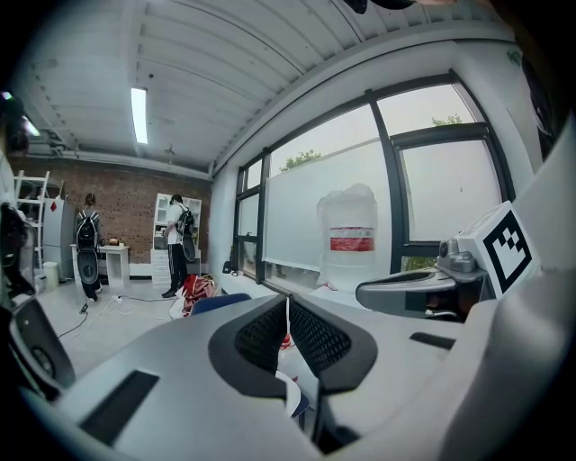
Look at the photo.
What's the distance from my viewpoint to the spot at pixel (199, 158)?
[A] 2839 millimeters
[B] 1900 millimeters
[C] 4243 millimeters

[A] 2839 millimeters

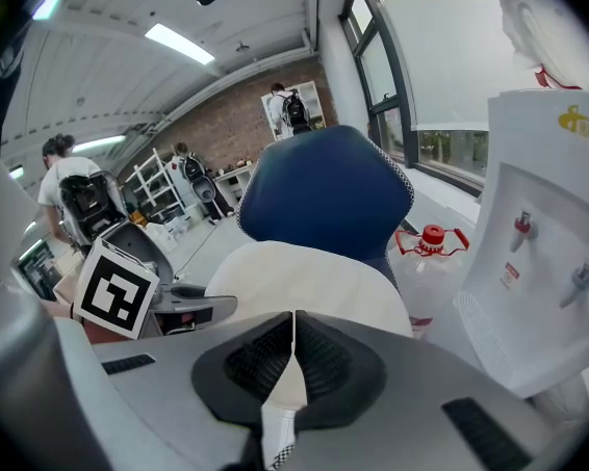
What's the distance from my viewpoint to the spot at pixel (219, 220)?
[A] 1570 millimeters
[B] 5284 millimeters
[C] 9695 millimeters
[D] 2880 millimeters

[D] 2880 millimeters

